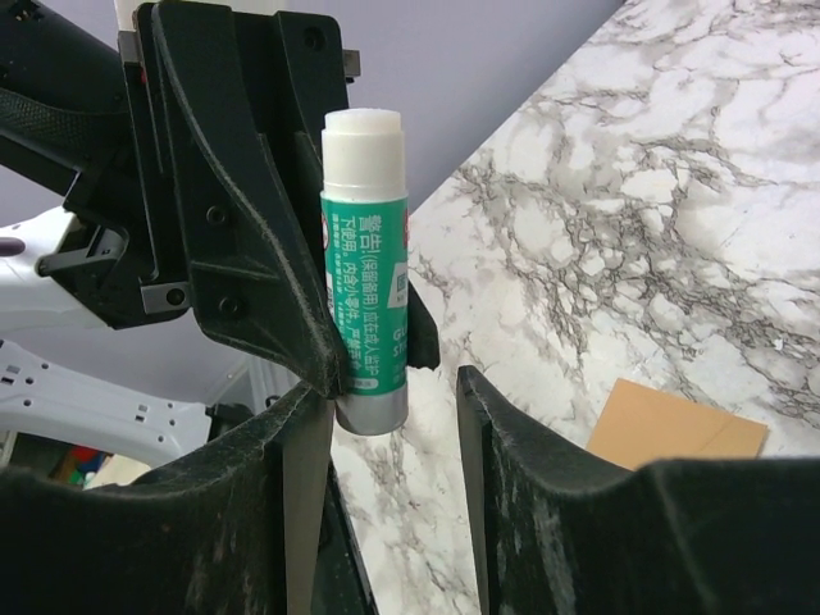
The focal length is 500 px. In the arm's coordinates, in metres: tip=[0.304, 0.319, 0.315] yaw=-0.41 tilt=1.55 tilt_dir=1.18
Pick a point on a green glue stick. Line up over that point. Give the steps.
Green glue stick: pixel (363, 140)
Going straight down, the gripper lands at: (394, 376)
Gap right in the image ≈ 0.039 m (as if seen from straight overhead; perspective puts the point's pixel left of the landing spot)
Gap up in the image ≈ 0.010 m
Image right, in the arm's axes = (cos(yaw), sin(yaw)) = (cos(-0.41), sin(-0.41)) = (0.917, -0.399)
Image up, in the arm's axes = (-sin(yaw), cos(yaw)) = (0.399, 0.917)
Move = gap right × image right + gap up × image up = 0.039 × (0.917, -0.399) + 0.010 × (0.399, 0.917) = (0.040, -0.006) m
New position = tip + move = (0.304, 0.319) + (0.040, -0.006) = (0.344, 0.313) m
Distance to move = √(0.040² + (-0.006)²) = 0.040 m
Lined up before the move (within 0.02 m)? 0.040 ≥ 0.02, so no
